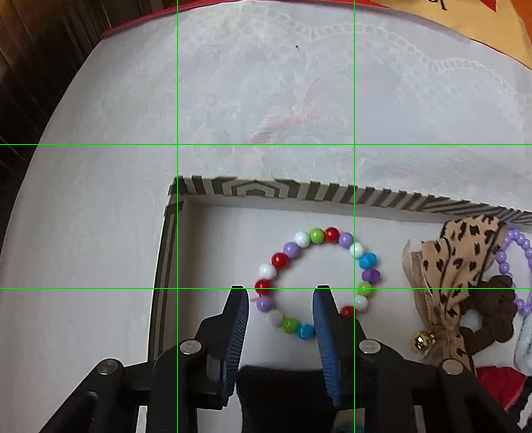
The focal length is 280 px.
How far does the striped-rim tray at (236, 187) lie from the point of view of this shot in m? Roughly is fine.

0.15

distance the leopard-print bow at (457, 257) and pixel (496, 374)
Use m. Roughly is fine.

0.10

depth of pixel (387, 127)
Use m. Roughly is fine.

0.18

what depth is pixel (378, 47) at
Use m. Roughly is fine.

0.18

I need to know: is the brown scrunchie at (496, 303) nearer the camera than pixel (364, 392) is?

Nope

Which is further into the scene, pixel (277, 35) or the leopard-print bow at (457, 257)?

pixel (277, 35)

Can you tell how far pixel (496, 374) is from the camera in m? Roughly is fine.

0.12

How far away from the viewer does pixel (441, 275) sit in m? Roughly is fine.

0.14

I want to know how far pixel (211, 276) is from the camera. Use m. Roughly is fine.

0.16

